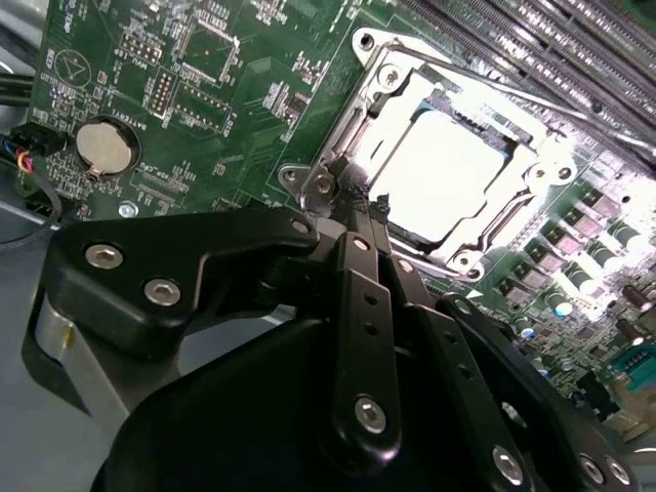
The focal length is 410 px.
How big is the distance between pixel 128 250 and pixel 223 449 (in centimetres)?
4.1

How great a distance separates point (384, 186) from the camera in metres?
0.156

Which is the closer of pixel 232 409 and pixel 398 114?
pixel 232 409

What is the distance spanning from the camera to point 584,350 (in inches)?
8.31

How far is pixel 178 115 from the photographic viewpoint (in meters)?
0.150

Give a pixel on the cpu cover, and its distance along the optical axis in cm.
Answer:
[396,78], 13.8 cm

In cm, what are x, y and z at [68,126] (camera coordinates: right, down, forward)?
(-9.7, -4.4, 15.2)

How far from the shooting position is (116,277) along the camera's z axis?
0.069 m

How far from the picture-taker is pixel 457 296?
0.404 feet

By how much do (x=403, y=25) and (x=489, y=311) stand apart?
134 mm

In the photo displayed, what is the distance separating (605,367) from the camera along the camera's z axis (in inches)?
8.53

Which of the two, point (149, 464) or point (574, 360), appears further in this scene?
point (574, 360)

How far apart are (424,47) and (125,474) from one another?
141mm

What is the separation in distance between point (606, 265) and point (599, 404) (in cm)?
8.3

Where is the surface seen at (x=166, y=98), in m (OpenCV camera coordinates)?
(-0.058, -0.053, 0.147)

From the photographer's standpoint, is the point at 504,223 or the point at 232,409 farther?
the point at 504,223

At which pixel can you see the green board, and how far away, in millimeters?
[215, 113], 149 millimeters

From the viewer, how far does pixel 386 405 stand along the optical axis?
66 mm

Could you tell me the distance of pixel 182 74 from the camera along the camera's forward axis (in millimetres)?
143
